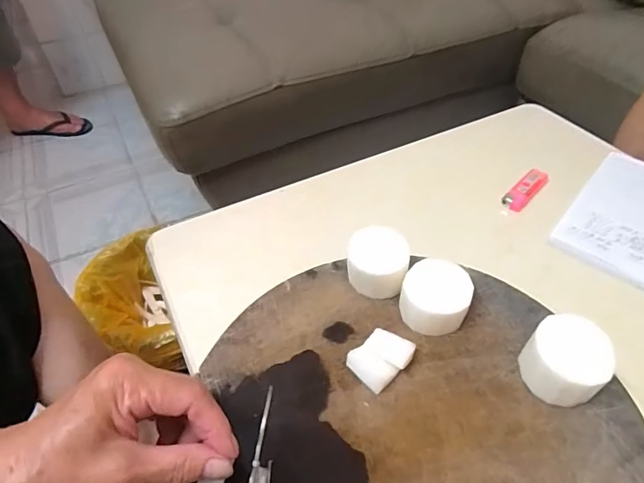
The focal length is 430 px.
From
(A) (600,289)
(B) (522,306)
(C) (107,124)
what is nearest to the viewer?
(B) (522,306)

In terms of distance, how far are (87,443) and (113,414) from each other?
0.017m

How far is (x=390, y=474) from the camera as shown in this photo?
27.1cm

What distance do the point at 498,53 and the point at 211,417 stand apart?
1.110 m

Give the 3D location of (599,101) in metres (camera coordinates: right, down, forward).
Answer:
(0.626, -0.315, 0.973)

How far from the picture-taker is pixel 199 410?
0.237 metres

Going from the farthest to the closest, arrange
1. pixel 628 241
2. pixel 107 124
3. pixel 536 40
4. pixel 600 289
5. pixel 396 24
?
pixel 107 124 → pixel 396 24 → pixel 536 40 → pixel 628 241 → pixel 600 289

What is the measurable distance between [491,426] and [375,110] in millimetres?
871

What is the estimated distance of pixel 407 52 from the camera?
0.964m

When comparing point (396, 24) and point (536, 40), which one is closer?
point (536, 40)

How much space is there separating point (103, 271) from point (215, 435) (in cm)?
60.0

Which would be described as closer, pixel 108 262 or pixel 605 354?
pixel 605 354

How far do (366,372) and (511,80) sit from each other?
1086 mm

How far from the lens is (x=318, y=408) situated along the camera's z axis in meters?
0.299

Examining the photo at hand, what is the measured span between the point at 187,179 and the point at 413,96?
69.7cm

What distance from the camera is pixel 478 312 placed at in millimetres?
349

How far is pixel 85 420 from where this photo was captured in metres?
0.217

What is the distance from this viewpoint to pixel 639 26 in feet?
3.030

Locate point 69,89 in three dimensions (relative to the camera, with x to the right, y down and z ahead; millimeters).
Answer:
(-1022, -618, 1749)

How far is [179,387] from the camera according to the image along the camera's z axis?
0.237 meters

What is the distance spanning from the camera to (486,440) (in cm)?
28.3

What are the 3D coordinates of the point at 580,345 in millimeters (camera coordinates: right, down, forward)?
(172, 69, 287)

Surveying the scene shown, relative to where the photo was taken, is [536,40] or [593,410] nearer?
[593,410]
